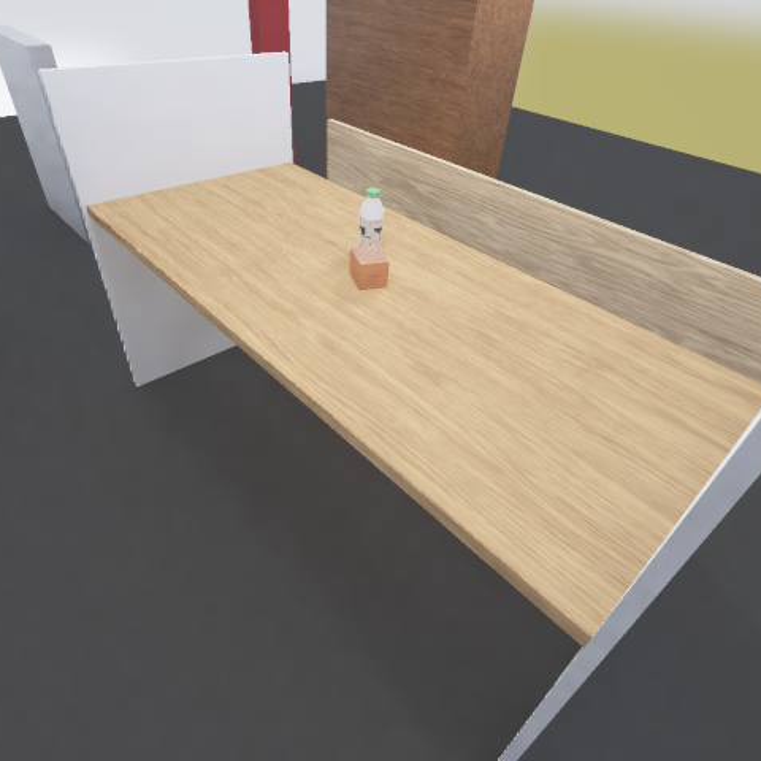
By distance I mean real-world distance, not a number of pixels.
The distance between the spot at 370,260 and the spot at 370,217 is 153 mm.
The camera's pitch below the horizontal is 40°.
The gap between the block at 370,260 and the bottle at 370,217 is 75 mm.
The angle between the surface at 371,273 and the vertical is 0°.
